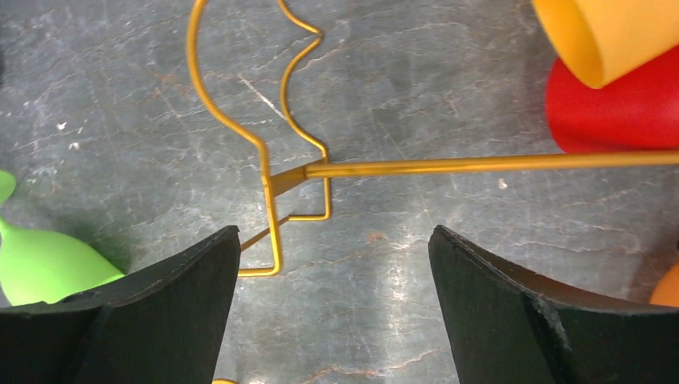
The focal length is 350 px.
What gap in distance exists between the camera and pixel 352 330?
356 mm

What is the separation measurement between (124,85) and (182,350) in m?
0.345

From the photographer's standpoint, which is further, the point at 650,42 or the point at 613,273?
the point at 613,273

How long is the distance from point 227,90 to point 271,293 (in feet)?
0.687

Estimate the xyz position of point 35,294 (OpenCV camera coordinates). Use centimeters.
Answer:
(-27.8, 9.3, 31.6)

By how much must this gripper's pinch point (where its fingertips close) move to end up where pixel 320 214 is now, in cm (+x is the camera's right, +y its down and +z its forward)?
(-1.5, 0.4, 19.1)

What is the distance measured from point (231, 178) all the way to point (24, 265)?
205 millimetres

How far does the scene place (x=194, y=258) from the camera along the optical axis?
0.104 meters

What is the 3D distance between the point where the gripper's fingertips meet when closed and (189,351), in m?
0.072

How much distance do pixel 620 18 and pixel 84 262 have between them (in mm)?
452

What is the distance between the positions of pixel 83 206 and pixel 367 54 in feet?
1.135

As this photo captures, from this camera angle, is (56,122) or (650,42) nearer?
(650,42)

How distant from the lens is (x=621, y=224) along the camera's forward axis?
0.983 feet

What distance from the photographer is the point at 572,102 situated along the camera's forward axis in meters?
0.231

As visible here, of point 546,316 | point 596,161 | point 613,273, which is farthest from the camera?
point 613,273

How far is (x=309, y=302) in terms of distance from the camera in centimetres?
35.8

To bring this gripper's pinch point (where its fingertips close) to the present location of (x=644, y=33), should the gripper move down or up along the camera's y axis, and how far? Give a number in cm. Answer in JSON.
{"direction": "up", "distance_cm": 9.2}

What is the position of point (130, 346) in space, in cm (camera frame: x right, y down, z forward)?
(-4.3, 3.2, 7.0)

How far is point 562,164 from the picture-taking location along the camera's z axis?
227mm

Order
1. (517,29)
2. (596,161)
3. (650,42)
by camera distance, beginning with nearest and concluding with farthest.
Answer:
(650,42)
(596,161)
(517,29)

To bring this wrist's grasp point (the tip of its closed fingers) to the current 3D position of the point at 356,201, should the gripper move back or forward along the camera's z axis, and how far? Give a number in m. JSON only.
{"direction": "forward", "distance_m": 0.183}

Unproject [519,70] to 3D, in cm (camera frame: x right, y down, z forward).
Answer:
(15.4, -10.4, 29.1)

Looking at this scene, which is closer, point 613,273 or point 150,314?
point 150,314

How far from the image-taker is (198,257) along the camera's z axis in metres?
0.105

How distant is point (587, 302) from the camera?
0.069 m

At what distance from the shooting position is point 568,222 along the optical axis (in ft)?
1.004

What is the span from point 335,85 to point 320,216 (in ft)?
0.408
